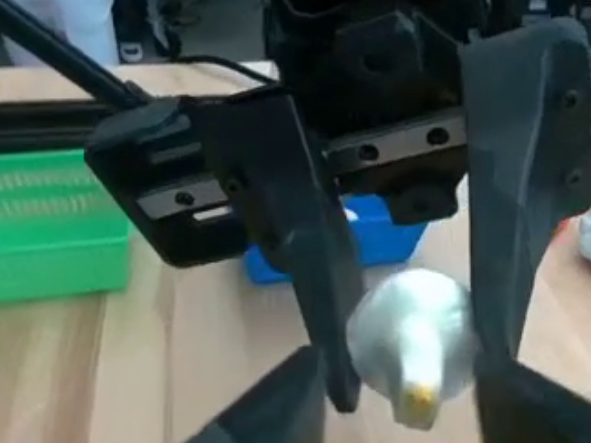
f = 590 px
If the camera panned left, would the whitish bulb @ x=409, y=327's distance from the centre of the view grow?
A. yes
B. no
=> A
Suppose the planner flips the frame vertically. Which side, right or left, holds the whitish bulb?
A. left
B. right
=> B
